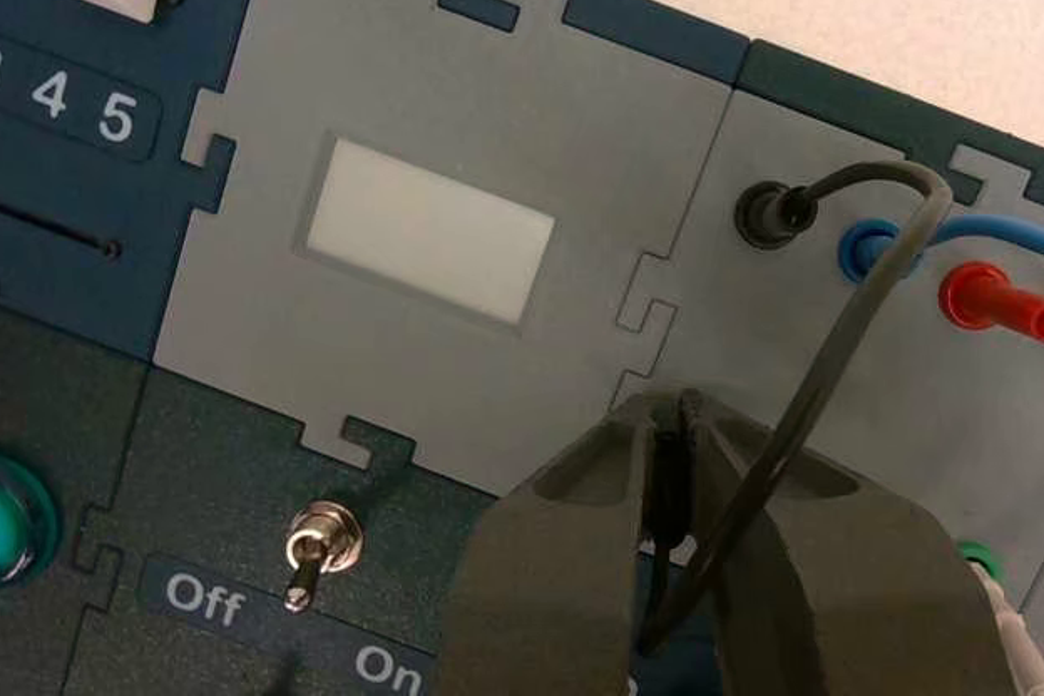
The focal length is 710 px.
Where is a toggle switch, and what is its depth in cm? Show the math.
Pixel: (322, 547)
Opposite edges: (289, 527), (331, 573)
Span in pixels = √((331 - 289)² + (573 - 527)²) = 62 px
True span ≈ 1.3 cm
Distance = focal length × true span / span in pixels = 710 × 1.3 / 62 = 14.9 cm
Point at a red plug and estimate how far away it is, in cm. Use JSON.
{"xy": [982, 296], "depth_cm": 13.7}
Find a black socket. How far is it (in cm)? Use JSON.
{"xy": [770, 213], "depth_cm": 14.0}
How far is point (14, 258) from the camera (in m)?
0.150
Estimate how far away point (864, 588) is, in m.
0.071
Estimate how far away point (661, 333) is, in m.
0.148
